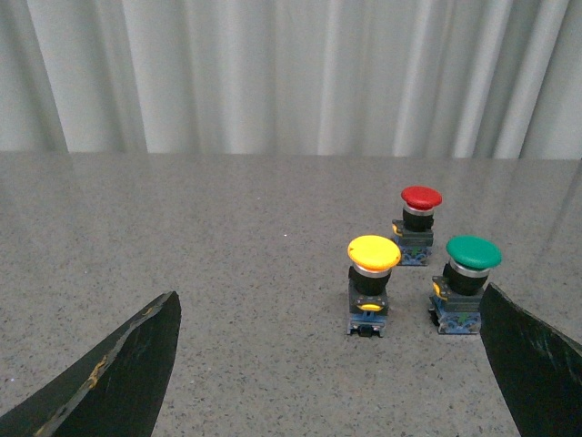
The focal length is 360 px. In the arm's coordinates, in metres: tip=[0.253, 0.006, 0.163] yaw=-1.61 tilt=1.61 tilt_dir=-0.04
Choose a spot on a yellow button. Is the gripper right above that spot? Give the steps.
Yellow button: pixel (373, 252)
Where the gripper would land: below the picture
Gap right in the picture ≈ 0.053 m
Gap up in the picture ≈ 0.147 m
Picture right, in the arm's axes = (cos(yaw), sin(yaw)) = (cos(-1.61), sin(-1.61)) = (-0.039, -0.999)
Picture up, in the arm's axes = (-sin(yaw), cos(yaw)) = (0.999, -0.039)
Move = gap right · picture right + gap up · picture up = 0.053 · (-0.039, -0.999) + 0.147 · (0.999, -0.039) = (0.145, -0.059) m
New position = tip + move = (0.253, 0.006) + (0.145, -0.059) = (0.398, -0.053) m
Length of the move = √(0.145² + (-0.059)²) = 0.157 m
Lined up (within 0.02 m)? 0.157 ≥ 0.02, so no
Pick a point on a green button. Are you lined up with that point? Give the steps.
Green button: pixel (477, 254)
Where the gripper would land: below the picture
Gap right in the picture ≈ 0.129 m
Gap up in the picture ≈ 0.142 m
Picture right, in the arm's axes = (cos(yaw), sin(yaw)) = (cos(-1.61), sin(-1.61)) = (-0.039, -0.999)
Picture up, in the arm's axes = (-sin(yaw), cos(yaw)) = (0.999, -0.039)
Move = gap right · picture right + gap up · picture up = 0.129 · (-0.039, -0.999) + 0.142 · (0.999, -0.039) = (0.137, -0.134) m
New position = tip + move = (0.253, 0.006) + (0.137, -0.134) = (0.390, -0.128) m
Length of the move = √(0.137² + (-0.134)²) = 0.192 m
Lined up (within 0.02 m)? 0.192 ≥ 0.02, so no
